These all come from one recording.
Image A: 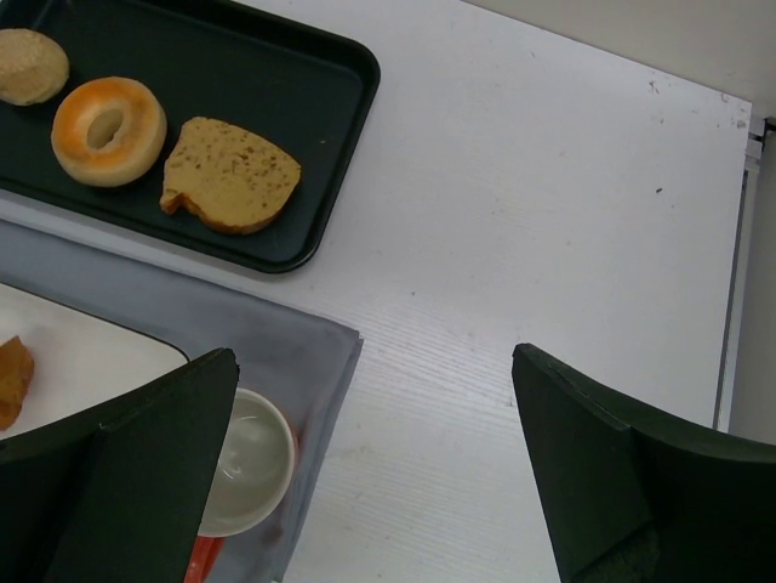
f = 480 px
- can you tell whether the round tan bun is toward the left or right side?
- Left.
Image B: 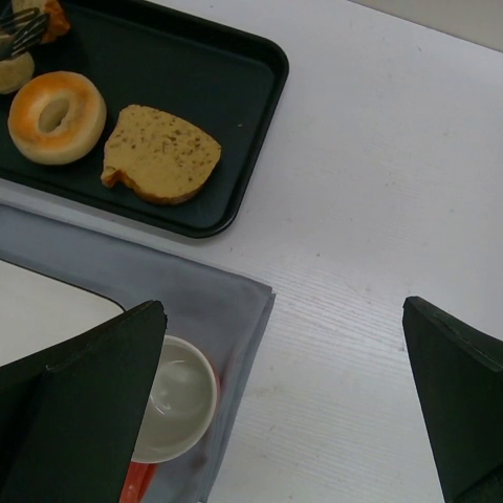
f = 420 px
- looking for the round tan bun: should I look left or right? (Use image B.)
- Left.
